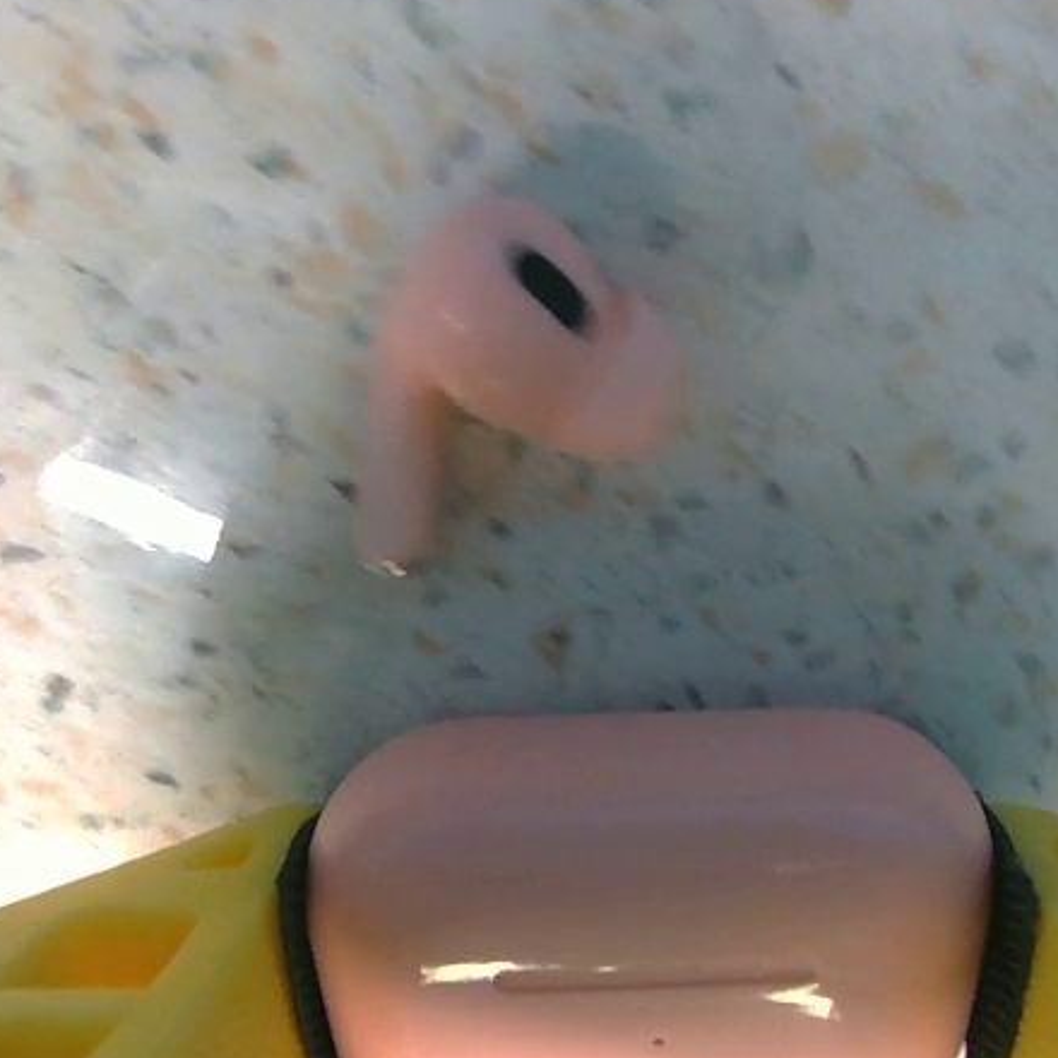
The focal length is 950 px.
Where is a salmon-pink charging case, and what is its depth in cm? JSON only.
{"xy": [720, 893], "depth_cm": 7.4}
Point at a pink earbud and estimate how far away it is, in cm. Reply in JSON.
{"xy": [506, 328], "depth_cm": 6.3}
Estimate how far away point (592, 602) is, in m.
0.086
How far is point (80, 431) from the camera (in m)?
0.078
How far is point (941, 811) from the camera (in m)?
0.078
